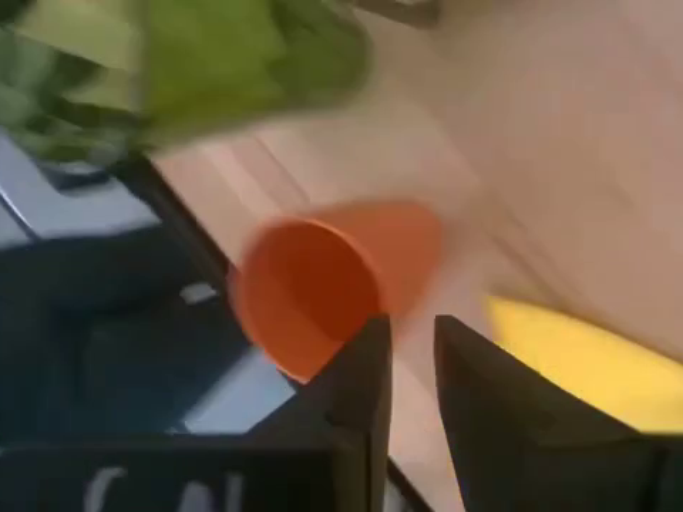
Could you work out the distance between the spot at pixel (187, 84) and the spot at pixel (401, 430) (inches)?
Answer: ~10.3 inches
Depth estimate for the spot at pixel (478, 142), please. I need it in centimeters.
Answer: ~23.4 centimeters
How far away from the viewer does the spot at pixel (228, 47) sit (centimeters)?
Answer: ~17.2 centimeters
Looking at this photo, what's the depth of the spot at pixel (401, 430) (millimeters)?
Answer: ~325 millimeters
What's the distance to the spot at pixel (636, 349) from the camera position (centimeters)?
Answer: ~21.7 centimeters
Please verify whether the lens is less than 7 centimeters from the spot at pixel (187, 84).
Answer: No
